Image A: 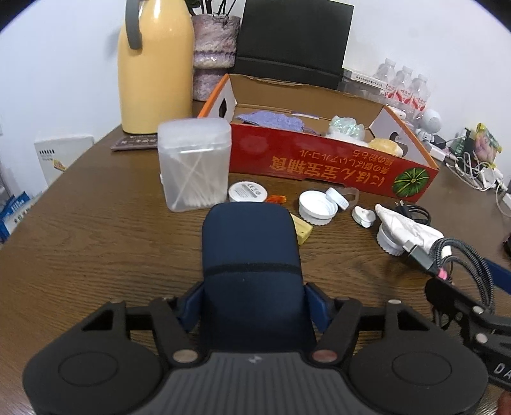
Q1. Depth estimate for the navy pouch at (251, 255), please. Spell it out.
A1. Fourteen centimetres

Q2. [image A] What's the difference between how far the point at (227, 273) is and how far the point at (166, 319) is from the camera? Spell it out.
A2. Six centimetres

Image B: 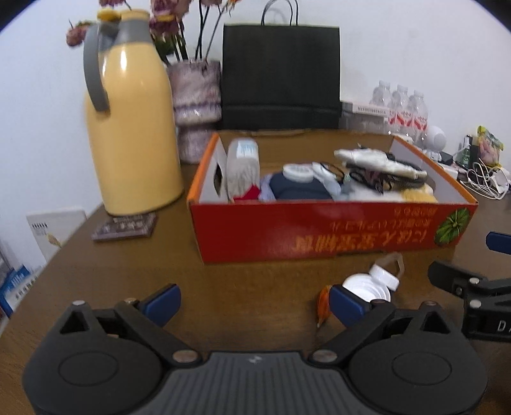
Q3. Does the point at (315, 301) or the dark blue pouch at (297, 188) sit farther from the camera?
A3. The dark blue pouch at (297, 188)

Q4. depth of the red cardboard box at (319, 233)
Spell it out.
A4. Twenty centimetres

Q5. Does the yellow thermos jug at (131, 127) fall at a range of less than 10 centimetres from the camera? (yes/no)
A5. No

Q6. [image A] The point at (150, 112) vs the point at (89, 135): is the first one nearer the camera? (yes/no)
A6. Yes

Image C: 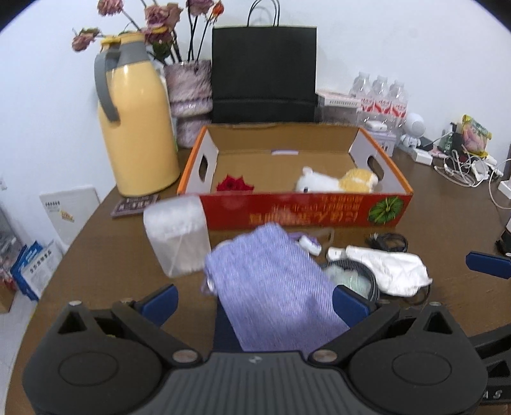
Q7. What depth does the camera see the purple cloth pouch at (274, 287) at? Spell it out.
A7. Twenty-one centimetres

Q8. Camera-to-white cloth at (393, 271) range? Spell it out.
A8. Twenty-three centimetres

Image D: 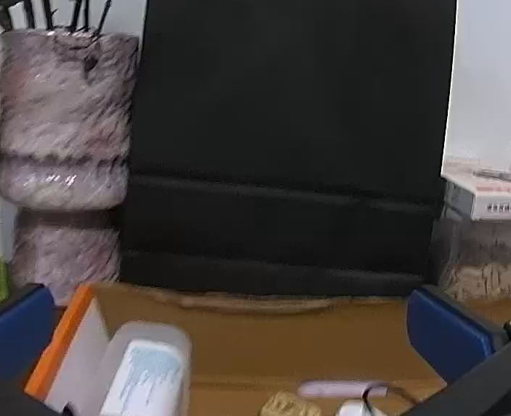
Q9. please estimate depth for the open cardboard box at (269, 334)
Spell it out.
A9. Thirty-two centimetres

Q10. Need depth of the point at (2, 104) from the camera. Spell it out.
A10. Forty-one centimetres

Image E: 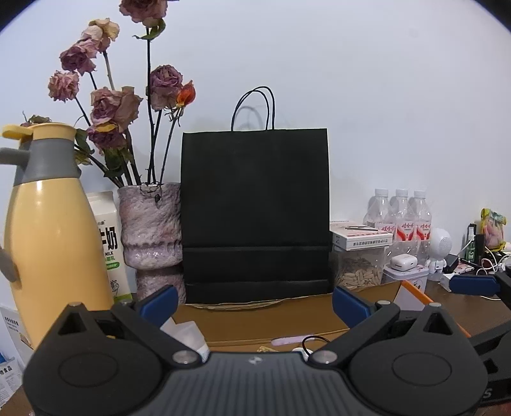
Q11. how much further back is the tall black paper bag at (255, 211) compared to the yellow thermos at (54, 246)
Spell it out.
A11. Twenty-two centimetres

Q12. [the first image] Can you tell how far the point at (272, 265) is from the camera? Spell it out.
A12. Fourteen centimetres

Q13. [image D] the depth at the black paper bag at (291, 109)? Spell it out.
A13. Forty-two centimetres

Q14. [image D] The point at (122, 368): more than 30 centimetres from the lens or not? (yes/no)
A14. No

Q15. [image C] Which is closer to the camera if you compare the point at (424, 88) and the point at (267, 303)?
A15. The point at (267, 303)

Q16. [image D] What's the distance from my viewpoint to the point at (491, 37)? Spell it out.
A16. Fifty-one centimetres

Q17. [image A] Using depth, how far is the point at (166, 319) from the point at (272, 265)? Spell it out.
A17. Seven centimetres

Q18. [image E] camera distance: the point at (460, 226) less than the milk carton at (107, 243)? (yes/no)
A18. No

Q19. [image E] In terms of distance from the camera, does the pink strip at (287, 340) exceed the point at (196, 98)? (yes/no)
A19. No

